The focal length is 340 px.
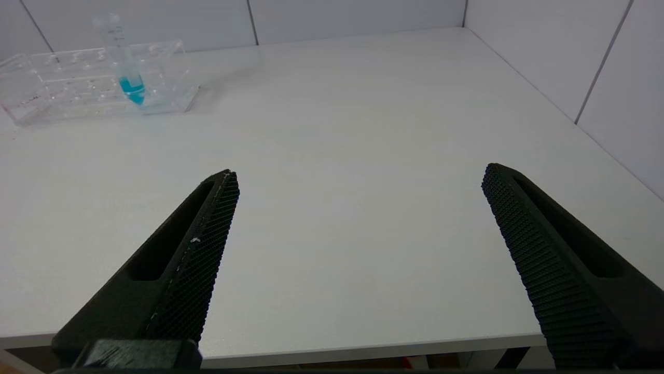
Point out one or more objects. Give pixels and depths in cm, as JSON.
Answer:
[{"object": "rack", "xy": [78, 88], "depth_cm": 50.3}, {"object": "tube", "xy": [127, 78], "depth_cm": 45.5}]

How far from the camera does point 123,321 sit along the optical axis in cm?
6.4

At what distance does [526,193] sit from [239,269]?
0.782ft

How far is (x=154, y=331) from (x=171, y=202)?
0.314 metres

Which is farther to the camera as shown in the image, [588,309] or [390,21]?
[390,21]

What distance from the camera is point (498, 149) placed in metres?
0.376

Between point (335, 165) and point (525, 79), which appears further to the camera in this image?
point (525, 79)

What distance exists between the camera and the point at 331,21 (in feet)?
2.170

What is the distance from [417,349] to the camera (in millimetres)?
234

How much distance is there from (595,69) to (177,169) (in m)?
0.476

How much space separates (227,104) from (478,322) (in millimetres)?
437

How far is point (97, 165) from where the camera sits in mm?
407

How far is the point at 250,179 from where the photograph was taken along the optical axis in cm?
36.9

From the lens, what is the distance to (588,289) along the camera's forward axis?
6.9 cm

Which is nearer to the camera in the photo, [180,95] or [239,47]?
[180,95]

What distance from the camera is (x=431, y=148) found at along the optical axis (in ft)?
1.271

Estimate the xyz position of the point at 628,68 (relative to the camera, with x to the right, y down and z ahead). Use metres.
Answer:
(0.279, -0.117, 0.318)

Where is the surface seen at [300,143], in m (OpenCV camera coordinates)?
(-0.042, -0.059, 0.416)
